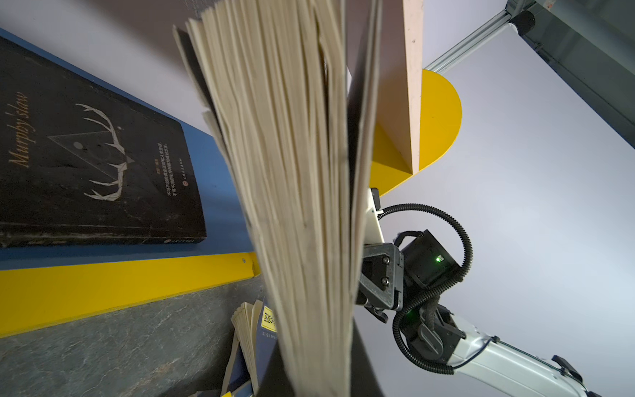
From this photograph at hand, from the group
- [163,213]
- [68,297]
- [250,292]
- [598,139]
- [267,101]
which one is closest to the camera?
[267,101]

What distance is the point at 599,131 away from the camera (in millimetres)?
680

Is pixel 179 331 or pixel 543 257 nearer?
pixel 179 331

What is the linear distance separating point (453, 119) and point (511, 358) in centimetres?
35.3

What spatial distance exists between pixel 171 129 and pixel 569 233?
3.114 ft

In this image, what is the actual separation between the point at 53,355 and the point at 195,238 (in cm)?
16.7

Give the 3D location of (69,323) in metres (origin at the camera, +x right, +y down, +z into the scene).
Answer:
(-0.263, 0.124, 0.258)

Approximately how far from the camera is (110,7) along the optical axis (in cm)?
35.0

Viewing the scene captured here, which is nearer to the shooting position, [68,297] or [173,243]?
[173,243]

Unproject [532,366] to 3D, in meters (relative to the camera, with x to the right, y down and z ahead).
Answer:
(0.302, 0.220, 0.356)

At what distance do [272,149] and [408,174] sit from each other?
0.43m

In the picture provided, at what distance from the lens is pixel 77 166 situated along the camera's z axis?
0.18 m

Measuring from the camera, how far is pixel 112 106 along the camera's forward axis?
0.743 feet

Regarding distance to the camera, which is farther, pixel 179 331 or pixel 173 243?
pixel 179 331

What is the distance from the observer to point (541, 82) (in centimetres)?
73.3

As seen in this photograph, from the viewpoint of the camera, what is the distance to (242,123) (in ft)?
0.19

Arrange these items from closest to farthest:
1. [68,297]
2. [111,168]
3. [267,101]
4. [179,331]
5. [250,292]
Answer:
[267,101], [111,168], [68,297], [179,331], [250,292]

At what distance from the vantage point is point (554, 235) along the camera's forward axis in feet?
2.23

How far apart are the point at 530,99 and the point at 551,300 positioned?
536mm

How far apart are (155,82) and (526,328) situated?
105.4cm

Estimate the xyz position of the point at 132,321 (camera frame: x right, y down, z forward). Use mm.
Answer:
(-235, 145, 310)

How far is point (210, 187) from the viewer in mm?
342

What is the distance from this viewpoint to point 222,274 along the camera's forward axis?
0.47 meters
